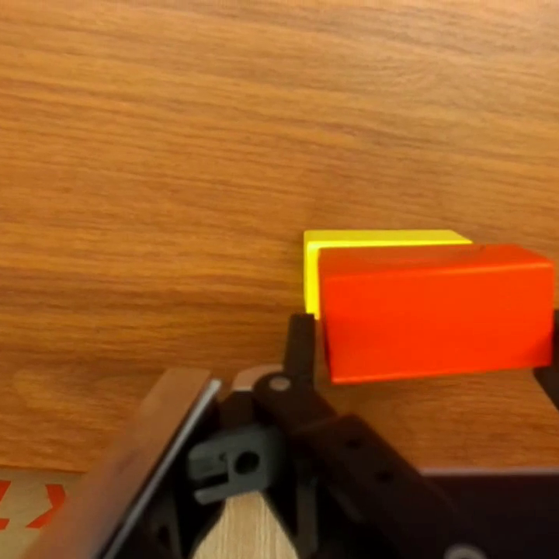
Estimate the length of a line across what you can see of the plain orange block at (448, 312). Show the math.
Actual size ≈ 6.1 cm
Opposite edges: (322, 316), (552, 309)
Size in pixels = sqrt((552 - 322)^2 + (316 - 309)^2) = 230 px
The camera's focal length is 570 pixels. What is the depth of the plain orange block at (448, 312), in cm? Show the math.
Distance from the camera = focal length * actual size / size in pixels = 570 * 6.1 / 230 = 15.1 cm
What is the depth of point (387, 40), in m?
0.223
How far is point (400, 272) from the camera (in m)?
0.150
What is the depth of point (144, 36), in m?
0.214
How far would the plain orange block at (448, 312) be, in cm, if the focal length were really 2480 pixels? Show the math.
Distance from the camera = focal length * actual size / size in pixels = 2480 * 6.1 / 230 = 65.8 cm
